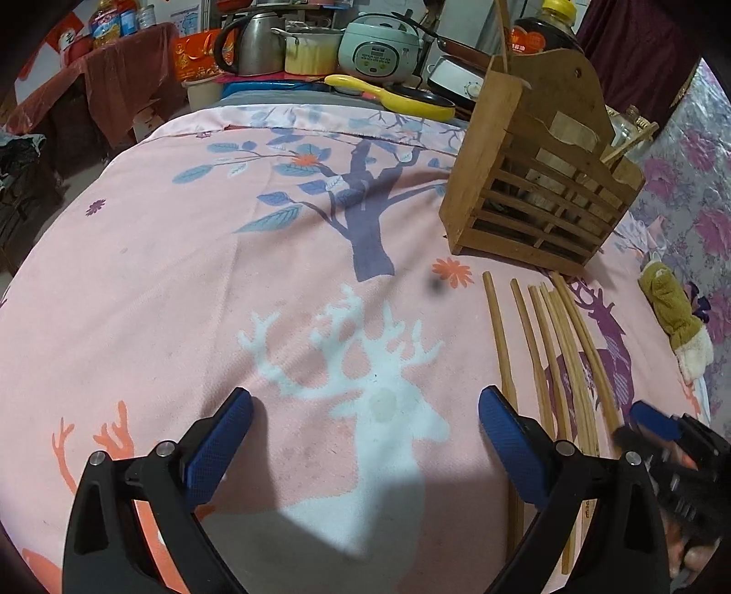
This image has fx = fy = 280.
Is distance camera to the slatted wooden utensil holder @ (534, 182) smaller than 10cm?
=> nope
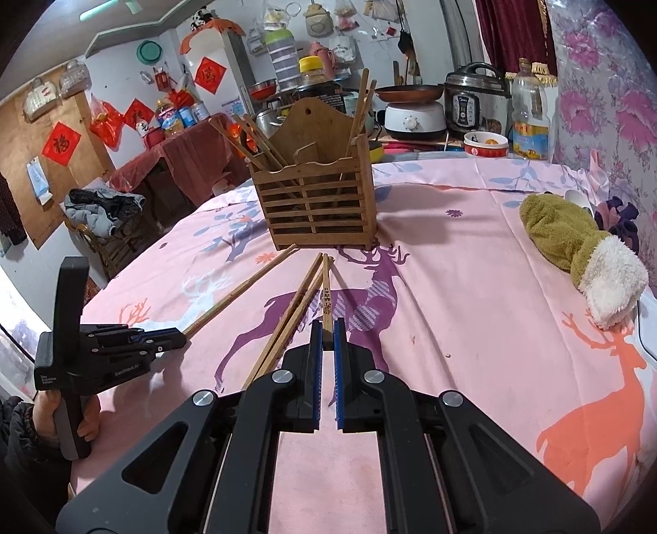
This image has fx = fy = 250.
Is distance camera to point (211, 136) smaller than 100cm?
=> nope
